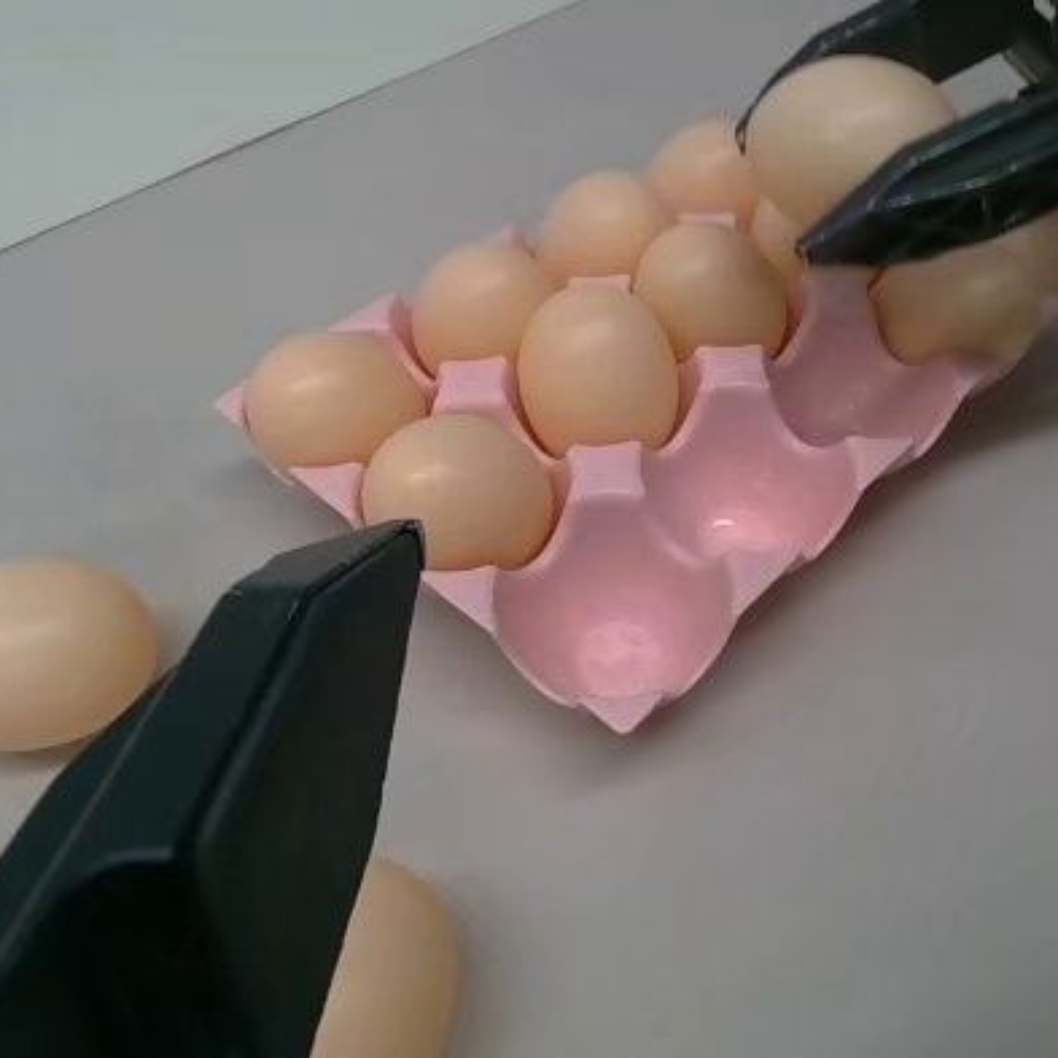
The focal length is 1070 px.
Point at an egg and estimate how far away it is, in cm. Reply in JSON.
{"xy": [22, 655], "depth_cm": 20.0}
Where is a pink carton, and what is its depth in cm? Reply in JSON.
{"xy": [677, 534], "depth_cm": 24.3}
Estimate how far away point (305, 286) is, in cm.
32.8
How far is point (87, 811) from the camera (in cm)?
6.1
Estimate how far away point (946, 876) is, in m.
0.208
